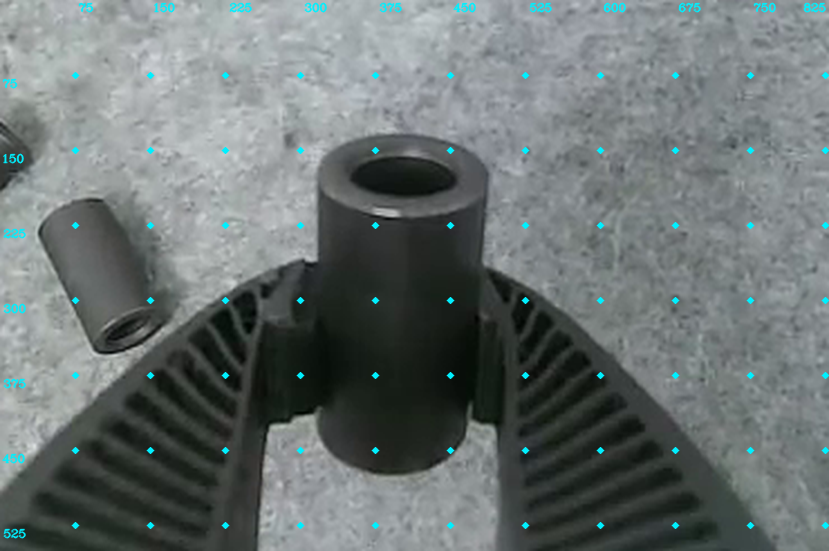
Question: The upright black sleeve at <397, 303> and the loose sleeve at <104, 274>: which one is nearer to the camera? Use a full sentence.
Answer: The upright black sleeve at <397, 303> and the loose sleeve at <104, 274> differ in depth, and the closer of them is the upright black sleeve.

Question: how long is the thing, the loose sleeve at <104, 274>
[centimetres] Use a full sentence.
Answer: The overall length of the loose sleeve at <104, 274> works out to 3.7 centimeters.

